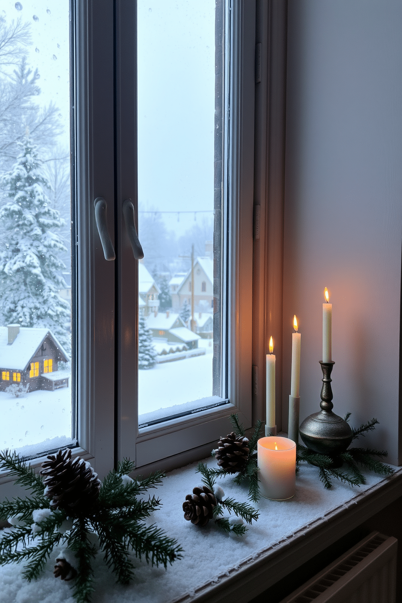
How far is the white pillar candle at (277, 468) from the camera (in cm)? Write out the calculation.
Edge pixels: (277, 436), (277, 500)
Real size ≈ 12.6 cm
Size in the image = 500 - 436 = 64 px
Focal length ≈ 450 px
Distance from the camera = focal length × real size / size in the image = 450 × 12.6 / 64 = 88.6 cm
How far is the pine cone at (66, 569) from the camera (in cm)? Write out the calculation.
Edge pixels: (53, 572), (77, 572)
Real size ≈ 3.2 cm
Size in the image = 77 - 53 = 24 px
Distance from the camera = focal length × real size / size in the image = 450 × 3.2 / 24 = 60.0 cm
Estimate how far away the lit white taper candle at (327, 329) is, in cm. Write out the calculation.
Edge pixels: (326, 288), (326, 362)
Real size ≈ 17.0 cm
Size in the image = 362 - 288 = 74 px
Distance from the camera = focal length × real size / size in the image = 450 × 17.0 / 74 = 103.4 cm
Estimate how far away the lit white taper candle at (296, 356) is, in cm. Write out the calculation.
Edge pixels: (296, 317), (294, 397)
Real size ≈ 18.8 cm
Size in the image = √((296 - 294)² + (397 - 317)²) = 80 px
Distance from the camera = focal length × real size / size in the image = 450 × 18.8 / 80 = 105.8 cm
